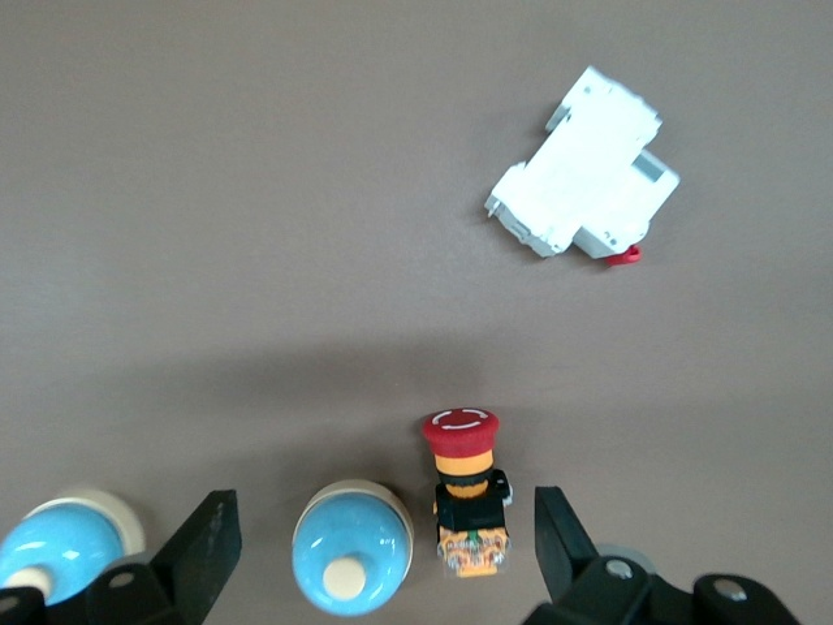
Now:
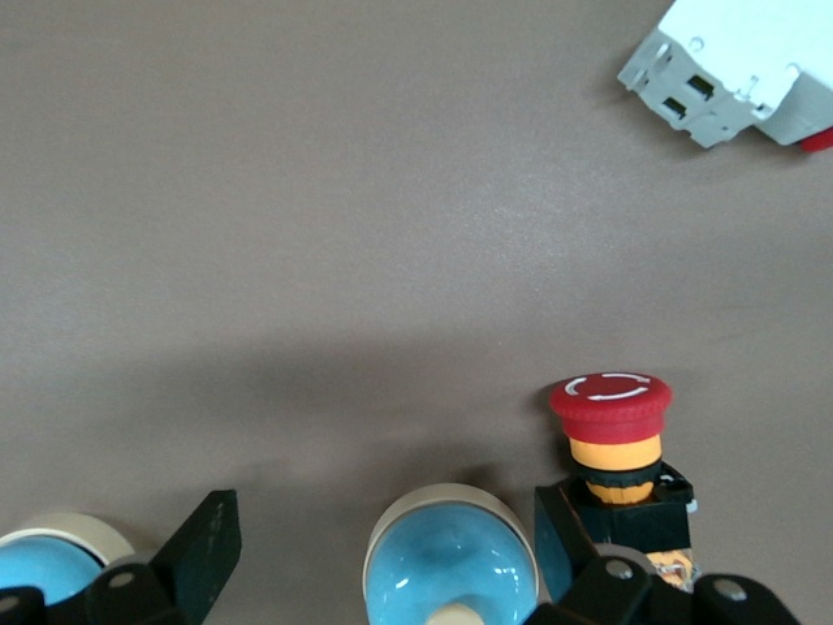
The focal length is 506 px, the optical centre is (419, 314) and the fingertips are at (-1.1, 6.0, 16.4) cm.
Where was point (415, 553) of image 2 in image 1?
[328, 525]
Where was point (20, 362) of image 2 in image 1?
[51, 366]
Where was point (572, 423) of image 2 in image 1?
[433, 444]
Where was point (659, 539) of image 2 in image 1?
[484, 521]
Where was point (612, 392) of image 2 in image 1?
[459, 423]
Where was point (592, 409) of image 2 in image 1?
[446, 435]
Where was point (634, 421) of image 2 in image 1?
[473, 443]
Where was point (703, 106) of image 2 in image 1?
[529, 237]
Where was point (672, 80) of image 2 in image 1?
[509, 218]
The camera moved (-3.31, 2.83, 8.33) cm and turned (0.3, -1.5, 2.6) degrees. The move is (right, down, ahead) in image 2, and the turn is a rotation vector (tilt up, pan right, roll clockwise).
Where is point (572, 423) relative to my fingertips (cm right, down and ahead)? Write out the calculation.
Match in image 1: (433, 444)
Lens distortion: small
Without the rotation = (433, 444) rotated by (-0.3, 1.5, -2.6) degrees = (452, 446)
Disparity in x = 452 − 572 = -120 px
Pixels from centre = 452 − 419 = 33 px
Depth = (focal length × move right − pixels from centre × move ahead) ÷ disparity = (506 × (-3.31) − 33 × 8.33) ÷ (-120) = (-1674.86 − 274.89) ÷ (-120) = -1949.75 ÷ (-120) = 16.2 cm
Right of the camera = (x − centre x) × depth ÷ focal length = (572 − 419) × 16.2 ÷ 506 = 4.9 cm
Down from the camera = (y − centre y) × depth ÷ focal length = (423 − 314) × 16.2 ÷ 506 = 3.5 cm
From the fingertips = (right, down, depth) − fingertips = (4.9, 3.5, 16.2) − (-1.1, 6.0, 16.4) = (6.0, -2.5, -0.2) cm
Between the fingers? no
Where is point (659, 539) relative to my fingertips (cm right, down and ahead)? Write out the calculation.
Match in image 1: (484, 521)
Lens distortion: small
Without the rotation = (484, 521) rotated by (-0.3, 1.5, -2.6) degrees = (507, 521)
Disparity in x = 507 − 659 = -152 px
Pixels from centre = 507 − 419 = 88 px
Depth = (focal length × move right − pixels from centre × move ahead) ÷ disparity = (506 × (-3.31) − 88 × 8.33) ÷ (-152) = (-1674.86 − 733.04) ÷ (-152) = -2407.9 ÷ (-152) = 15.8 cm
Right of the camera = (x − centre x) × depth ÷ focal length = (659 − 419) × 15.8 ÷ 506 = 7.5 cm
Down from the camera = (y − centre y) × depth ÷ focal length = (539 − 314) × 15.8 ÷ 506 = 7.0 cm
From the fingertips = (right, down, depth) − fingertips = (7.5, 7.0, 15.8) − (-1.1, 6.0, 16.4) = (8.6, 1.0, -0.6) cm
Between the fingers? no
